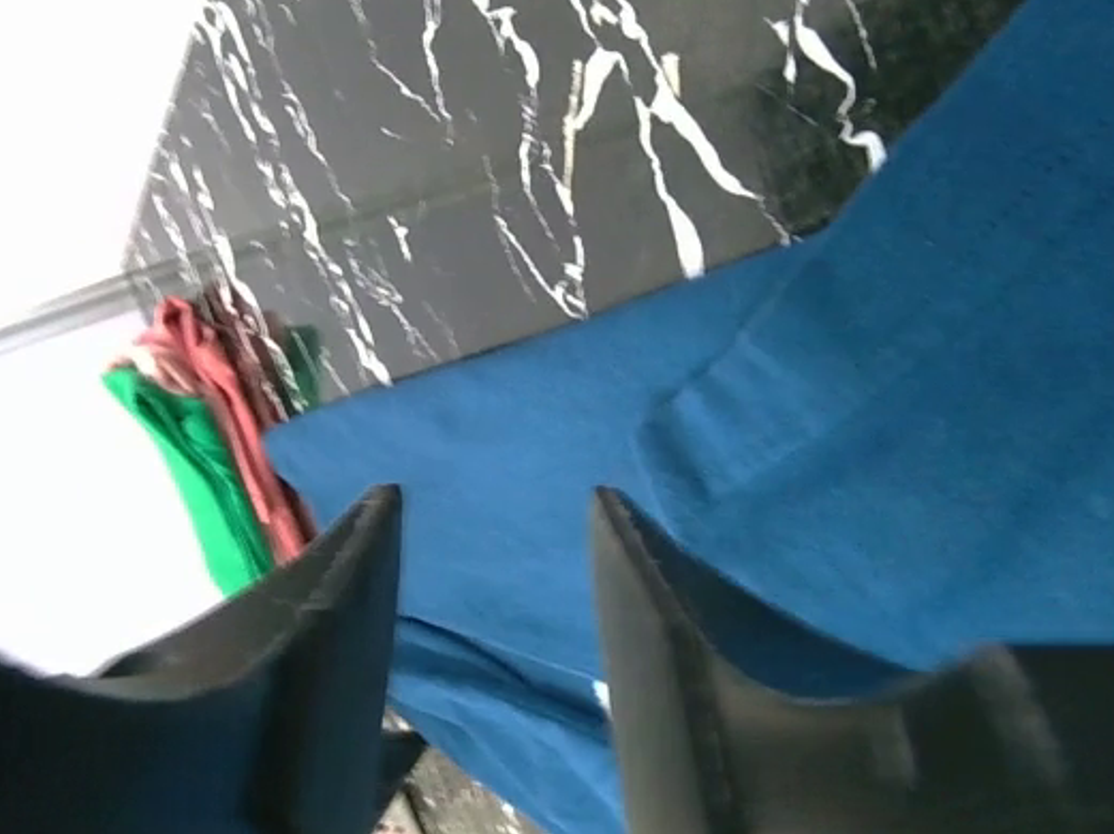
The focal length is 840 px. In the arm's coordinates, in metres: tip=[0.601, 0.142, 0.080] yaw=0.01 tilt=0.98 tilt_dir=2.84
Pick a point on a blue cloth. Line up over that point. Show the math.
Blue cloth: at (920, 315)
Spot straight below the gripper: (719, 389)
Offset right in the picture ≈ 0.036 m
Offset up in the picture ≈ 0.035 m
Picture right, in the arm's axes = (cos(yaw), sin(yaw)) = (cos(0.01), sin(0.01)) = (1.000, 0.010)
Picture up, in the arm's axes = (-sin(yaw), cos(yaw)) = (-0.010, 1.000)
Move = offset right × picture right + offset up × picture up = 0.036 × (1.000, 0.010) + 0.035 × (-0.010, 1.000) = (0.036, 0.035) m
Target = tip + move = (0.601, 0.142) + (0.036, 0.035) = (0.637, 0.177) m
Distance to move = √(0.036² + 0.035²) = 0.050 m
Lined up already (within 0.02 m)? 0.050 ≥ 0.02, so no
